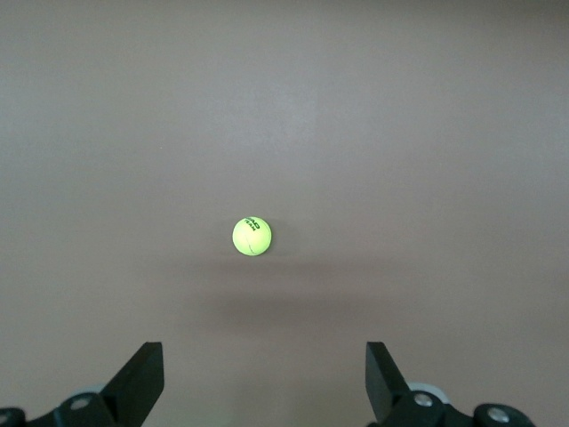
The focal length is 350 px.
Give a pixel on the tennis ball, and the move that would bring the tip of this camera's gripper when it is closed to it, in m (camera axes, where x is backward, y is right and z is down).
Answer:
[252, 236], offset (-0.400, -0.047, -0.032)

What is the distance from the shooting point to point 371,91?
0.586 metres

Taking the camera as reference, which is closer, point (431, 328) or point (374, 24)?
point (374, 24)

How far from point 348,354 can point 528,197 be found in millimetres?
432

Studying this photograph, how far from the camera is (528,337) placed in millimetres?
639

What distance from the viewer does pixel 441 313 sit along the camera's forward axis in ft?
2.079

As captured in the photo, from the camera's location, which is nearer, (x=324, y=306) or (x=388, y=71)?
(x=388, y=71)

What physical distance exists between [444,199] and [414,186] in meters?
0.058

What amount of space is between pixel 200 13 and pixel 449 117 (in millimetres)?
457

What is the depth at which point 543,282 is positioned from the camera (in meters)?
0.626

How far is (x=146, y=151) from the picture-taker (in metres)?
0.600

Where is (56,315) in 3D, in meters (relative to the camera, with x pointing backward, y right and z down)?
(-0.638, -0.431, 0.183)

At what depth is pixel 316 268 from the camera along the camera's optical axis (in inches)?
24.63

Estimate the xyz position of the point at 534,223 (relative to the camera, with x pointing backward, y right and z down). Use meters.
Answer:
(-0.613, 0.444, 0.011)

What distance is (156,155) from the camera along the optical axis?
1.972 feet

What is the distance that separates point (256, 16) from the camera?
0.571 m

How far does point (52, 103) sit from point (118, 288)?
0.344 m
